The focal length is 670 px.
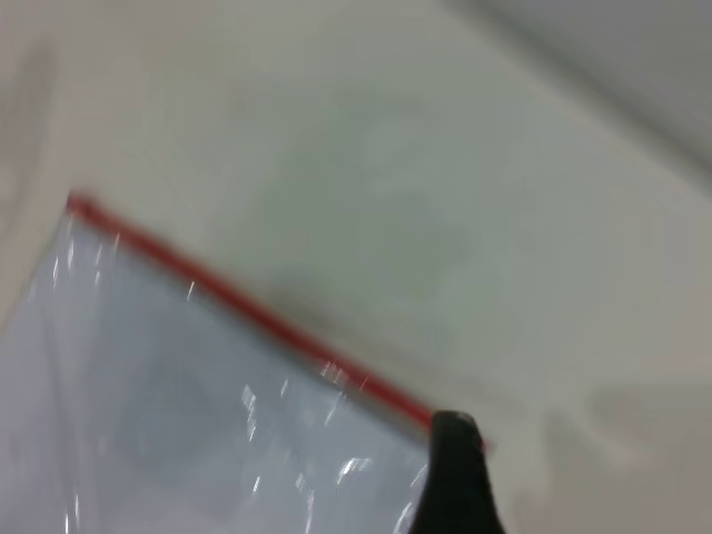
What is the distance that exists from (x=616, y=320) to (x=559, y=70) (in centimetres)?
15.0

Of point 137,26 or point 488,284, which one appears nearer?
point 488,284

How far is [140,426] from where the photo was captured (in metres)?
0.43

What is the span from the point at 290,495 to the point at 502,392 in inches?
5.38

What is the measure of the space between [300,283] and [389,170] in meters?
0.09

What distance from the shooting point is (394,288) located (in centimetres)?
40.2

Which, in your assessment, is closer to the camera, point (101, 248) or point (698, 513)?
point (698, 513)

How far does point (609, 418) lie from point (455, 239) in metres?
0.13

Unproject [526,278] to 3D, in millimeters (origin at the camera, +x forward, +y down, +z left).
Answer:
(385, 3, -100)

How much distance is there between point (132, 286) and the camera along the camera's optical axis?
0.45 metres

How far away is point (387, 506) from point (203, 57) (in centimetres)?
31.2

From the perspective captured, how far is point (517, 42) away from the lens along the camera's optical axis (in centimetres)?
40.9

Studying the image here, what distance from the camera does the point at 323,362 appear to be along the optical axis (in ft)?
1.33

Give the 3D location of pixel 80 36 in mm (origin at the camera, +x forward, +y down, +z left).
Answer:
(487, -169, 192)

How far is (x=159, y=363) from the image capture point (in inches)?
17.03

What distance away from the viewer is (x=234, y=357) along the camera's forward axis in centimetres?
42.0

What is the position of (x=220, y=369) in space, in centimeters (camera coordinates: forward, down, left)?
(42.1, 6.1, 8.0)

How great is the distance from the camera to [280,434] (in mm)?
405

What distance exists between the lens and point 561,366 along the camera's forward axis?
372 millimetres

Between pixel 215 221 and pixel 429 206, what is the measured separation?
0.14 metres
